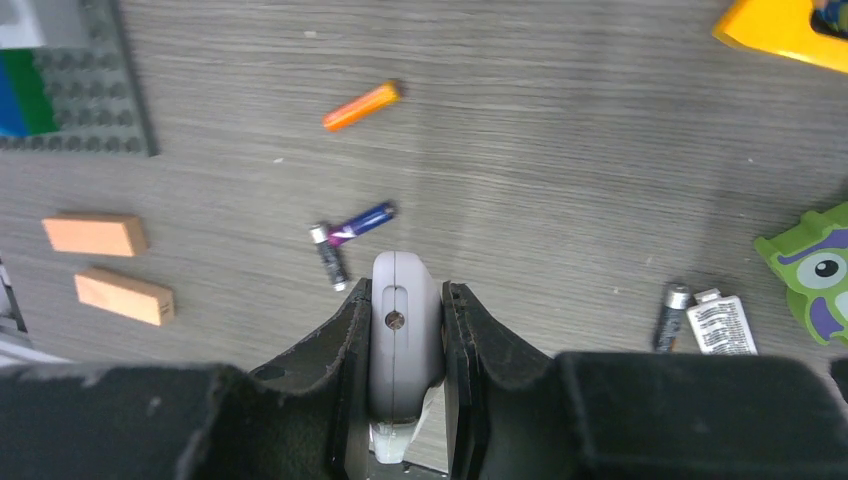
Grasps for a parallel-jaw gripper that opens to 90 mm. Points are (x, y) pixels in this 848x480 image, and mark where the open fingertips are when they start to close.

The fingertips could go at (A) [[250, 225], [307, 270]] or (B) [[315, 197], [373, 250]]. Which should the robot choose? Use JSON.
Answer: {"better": "B", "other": "misses"}

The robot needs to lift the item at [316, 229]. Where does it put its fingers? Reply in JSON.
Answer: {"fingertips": [[308, 204], [372, 251]]}

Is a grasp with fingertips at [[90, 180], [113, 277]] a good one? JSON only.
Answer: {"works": false, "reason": "blocked"}

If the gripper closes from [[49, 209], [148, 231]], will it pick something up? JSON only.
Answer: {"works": true}

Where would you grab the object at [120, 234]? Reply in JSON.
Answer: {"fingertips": [[89, 201], [110, 261]]}

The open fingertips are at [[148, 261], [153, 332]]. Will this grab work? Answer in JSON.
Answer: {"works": true}

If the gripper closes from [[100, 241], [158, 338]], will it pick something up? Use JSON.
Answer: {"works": false, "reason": "blocked"}

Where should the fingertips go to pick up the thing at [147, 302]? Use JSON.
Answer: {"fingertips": [[139, 263], [148, 327]]}

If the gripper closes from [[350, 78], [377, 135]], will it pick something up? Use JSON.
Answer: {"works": true}

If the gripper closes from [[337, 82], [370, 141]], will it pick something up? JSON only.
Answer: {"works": true}

